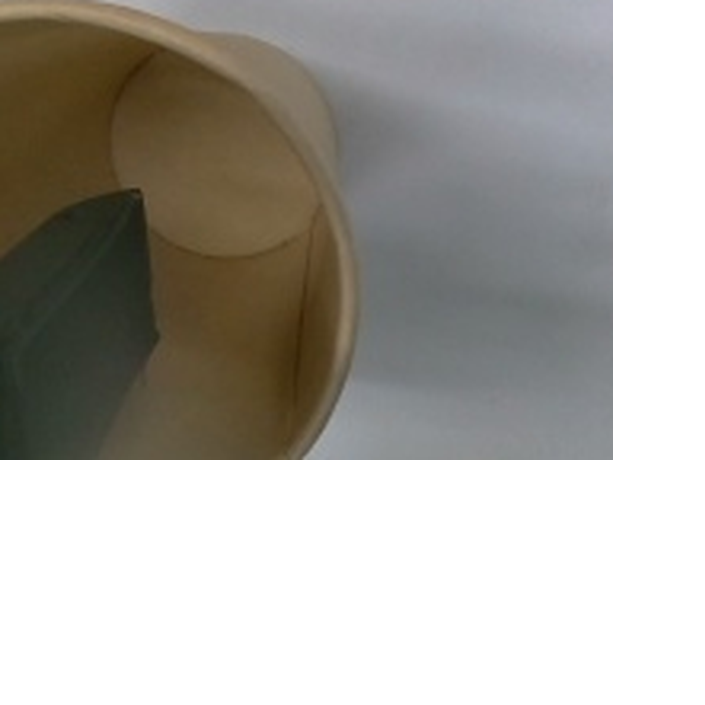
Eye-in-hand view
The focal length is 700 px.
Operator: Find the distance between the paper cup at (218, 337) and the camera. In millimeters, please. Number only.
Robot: 139
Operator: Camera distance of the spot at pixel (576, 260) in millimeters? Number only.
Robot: 164
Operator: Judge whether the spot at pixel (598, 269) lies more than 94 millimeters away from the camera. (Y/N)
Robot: Y.
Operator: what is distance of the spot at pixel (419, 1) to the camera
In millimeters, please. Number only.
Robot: 150
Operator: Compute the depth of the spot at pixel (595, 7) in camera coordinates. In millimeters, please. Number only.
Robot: 145
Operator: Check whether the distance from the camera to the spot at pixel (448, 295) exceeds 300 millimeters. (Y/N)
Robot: N.
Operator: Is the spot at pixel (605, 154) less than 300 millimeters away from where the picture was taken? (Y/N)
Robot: Y.
